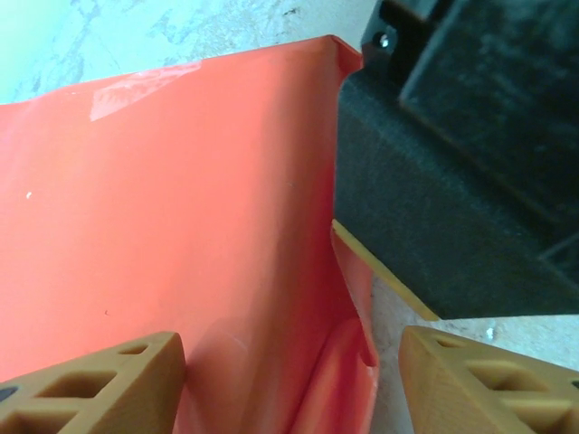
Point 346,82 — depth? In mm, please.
71 mm
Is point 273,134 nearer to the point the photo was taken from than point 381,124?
no
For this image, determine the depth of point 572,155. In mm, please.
28 mm
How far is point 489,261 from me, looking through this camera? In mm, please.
64 mm
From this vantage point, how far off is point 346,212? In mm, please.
89 mm
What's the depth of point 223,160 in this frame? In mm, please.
120 mm
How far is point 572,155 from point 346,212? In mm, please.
61 mm
